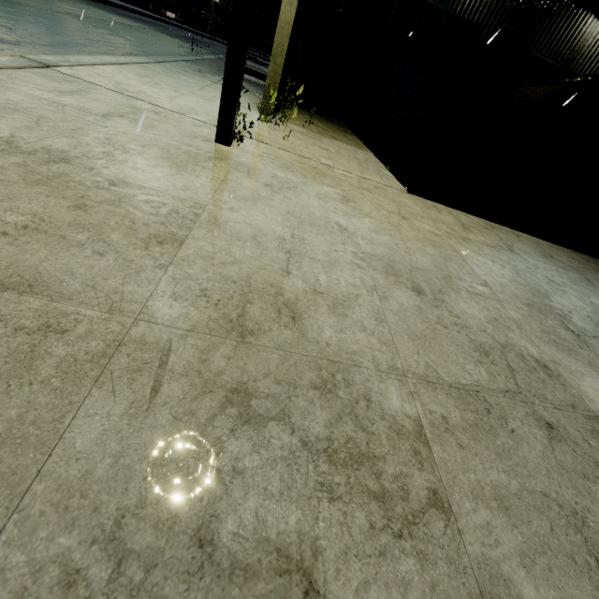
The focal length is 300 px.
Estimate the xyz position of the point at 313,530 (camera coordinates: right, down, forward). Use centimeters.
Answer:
(4, 66, 86)

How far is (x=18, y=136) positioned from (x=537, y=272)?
508cm

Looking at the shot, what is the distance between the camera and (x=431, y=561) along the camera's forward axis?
0.89m

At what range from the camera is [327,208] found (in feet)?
9.73

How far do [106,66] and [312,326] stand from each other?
5.88m

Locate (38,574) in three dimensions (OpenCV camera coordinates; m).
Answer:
(-0.56, 0.59, 0.64)

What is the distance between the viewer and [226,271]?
166cm

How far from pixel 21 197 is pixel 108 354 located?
1.21 m

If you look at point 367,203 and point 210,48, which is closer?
point 367,203

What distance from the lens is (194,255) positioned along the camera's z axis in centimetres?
168

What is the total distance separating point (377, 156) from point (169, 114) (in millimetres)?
12433

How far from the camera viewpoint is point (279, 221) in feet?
7.82

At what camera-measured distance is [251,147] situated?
12.5 ft

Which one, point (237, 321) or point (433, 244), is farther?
point (433, 244)

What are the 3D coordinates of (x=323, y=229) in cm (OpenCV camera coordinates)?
(20, -59, 253)

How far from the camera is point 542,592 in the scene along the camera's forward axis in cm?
92

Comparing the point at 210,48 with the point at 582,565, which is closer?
the point at 582,565

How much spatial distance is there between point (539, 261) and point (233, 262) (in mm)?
4222

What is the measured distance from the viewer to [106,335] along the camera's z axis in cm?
112

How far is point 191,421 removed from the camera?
3.22 feet

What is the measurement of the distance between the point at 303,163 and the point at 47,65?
10.9ft

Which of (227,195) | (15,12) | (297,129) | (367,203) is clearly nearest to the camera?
(227,195)

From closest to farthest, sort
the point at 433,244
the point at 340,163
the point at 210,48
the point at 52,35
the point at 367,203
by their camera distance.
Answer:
the point at 433,244 < the point at 367,203 < the point at 340,163 < the point at 52,35 < the point at 210,48
